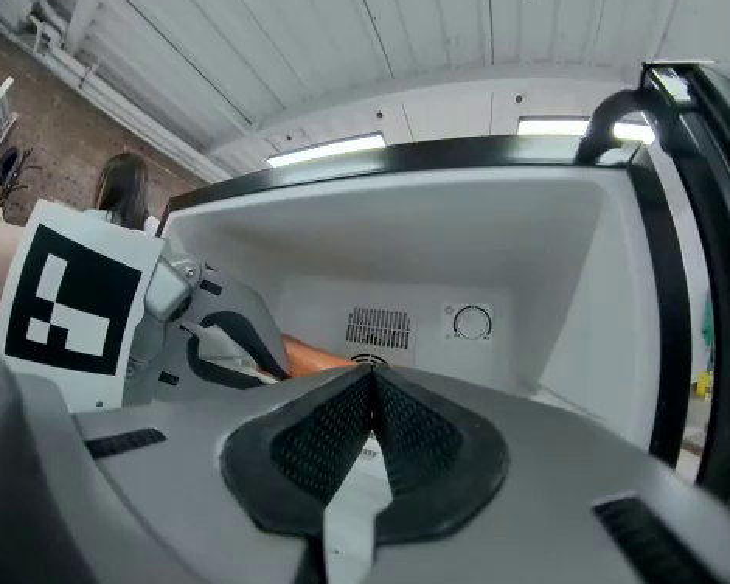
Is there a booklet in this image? no
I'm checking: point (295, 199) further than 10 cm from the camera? yes
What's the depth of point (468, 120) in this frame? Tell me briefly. The z-distance from the camera to point (468, 120) is 156.0 cm.
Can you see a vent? yes
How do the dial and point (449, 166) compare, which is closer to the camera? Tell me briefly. Weighing the dial against point (449, 166) for camera distance, the nearer is point (449, 166).
